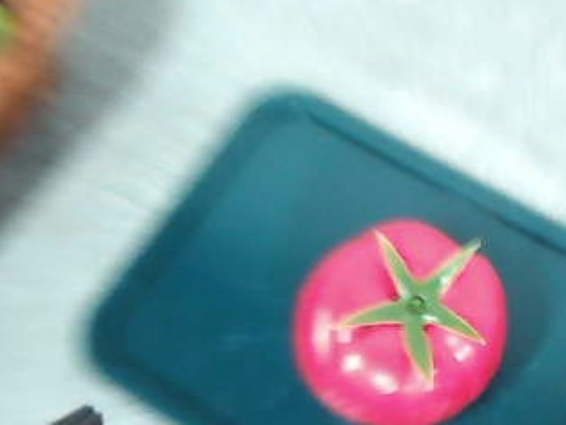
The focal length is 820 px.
line length the surface at (233,106) to the surface at (89,424): 311 millimeters
depth to the surface at (93,180): 417 millimeters
the tomato at pixel (400,333) camera range: 289 millimeters
estimated depth of the surface at (89,424): 123 millimeters
the surface at (46,29) depth: 376 millimeters
camera range to the surface at (48,158): 426 millimeters
the surface at (372,75) z distance from camera: 418 millimeters
